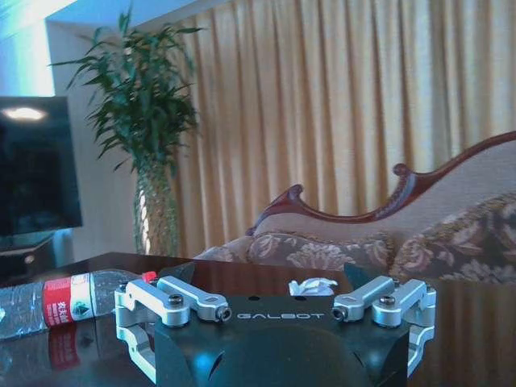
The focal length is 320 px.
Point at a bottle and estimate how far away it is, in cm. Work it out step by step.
Position in the image: (36, 306)
Endpoints: (64, 278), (72, 321)
Span in pixels = sqrt((72 - 64)^2 + (321 - 278)^2) = 44 px
True span: about 5.8 cm
Distance from the camera = focal length * true span / span in pixels = 320 * 5.8 / 44 = 42.2 cm
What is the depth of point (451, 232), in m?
1.243
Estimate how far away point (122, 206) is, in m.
2.912
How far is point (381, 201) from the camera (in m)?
2.109
